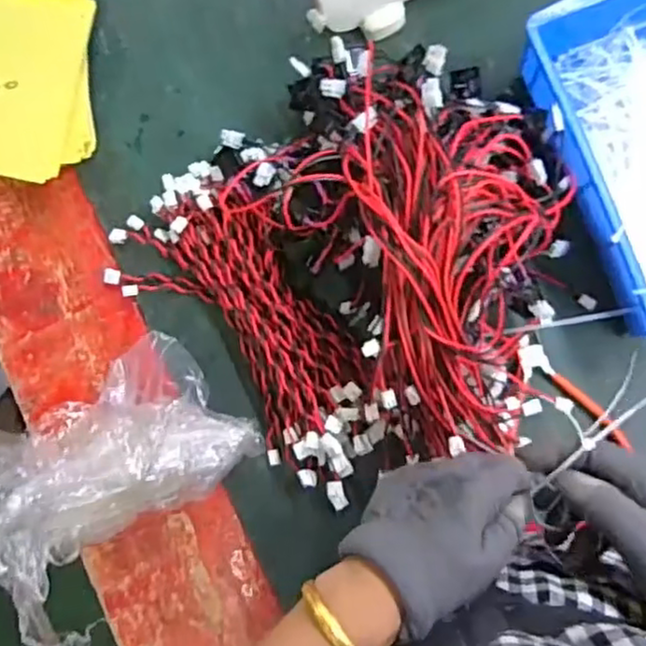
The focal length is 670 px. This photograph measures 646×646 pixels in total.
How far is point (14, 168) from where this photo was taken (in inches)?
26.75

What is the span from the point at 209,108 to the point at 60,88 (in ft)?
0.51

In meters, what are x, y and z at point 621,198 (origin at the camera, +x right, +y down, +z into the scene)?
(0.257, -0.107, 0.577)

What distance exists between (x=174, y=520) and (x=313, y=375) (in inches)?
7.98

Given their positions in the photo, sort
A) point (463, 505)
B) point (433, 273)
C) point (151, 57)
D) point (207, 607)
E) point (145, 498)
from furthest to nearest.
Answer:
point (151, 57), point (207, 607), point (145, 498), point (433, 273), point (463, 505)

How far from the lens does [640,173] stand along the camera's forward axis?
1.889ft

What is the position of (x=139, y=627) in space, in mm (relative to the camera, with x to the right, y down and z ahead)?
(-176, 292, 642)

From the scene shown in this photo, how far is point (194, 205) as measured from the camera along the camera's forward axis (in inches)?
25.56

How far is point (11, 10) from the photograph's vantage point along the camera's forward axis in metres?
0.69

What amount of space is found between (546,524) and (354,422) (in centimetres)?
20.8

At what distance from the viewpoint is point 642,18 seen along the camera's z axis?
0.61 m

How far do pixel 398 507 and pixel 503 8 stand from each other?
0.56 meters

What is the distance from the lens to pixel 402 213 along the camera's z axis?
0.51 m

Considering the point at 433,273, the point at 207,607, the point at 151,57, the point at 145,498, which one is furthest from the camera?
the point at 151,57

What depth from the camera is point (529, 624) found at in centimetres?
37.5

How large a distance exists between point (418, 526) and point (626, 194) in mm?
363

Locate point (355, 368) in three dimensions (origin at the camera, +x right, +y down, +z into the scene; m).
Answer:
(0.029, 0.041, 0.607)

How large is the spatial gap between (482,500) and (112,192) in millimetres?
486

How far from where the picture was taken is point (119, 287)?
26.70 inches

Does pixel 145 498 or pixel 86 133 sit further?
pixel 86 133

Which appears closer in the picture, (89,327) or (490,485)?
(490,485)

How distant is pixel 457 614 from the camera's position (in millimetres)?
396

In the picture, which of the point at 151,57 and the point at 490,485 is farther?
the point at 151,57
